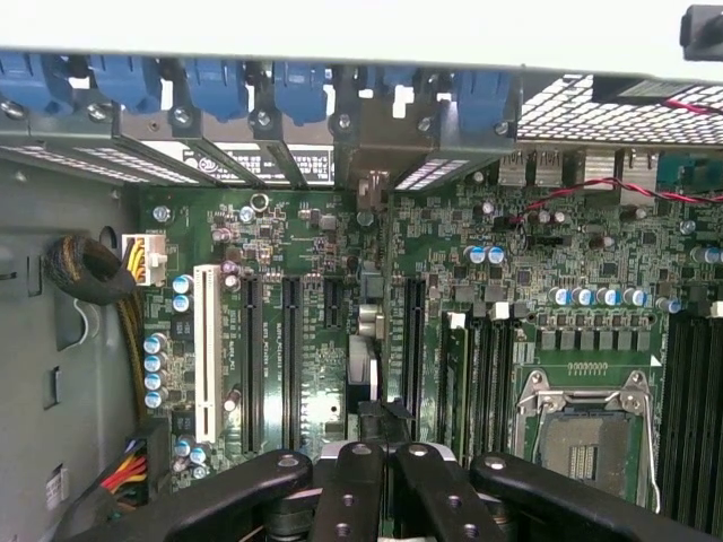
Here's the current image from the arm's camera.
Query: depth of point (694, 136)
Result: roughly 7.0 in
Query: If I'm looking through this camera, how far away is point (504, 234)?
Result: roughly 8.9 in
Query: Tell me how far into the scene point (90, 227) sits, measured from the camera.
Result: roughly 7.4 in
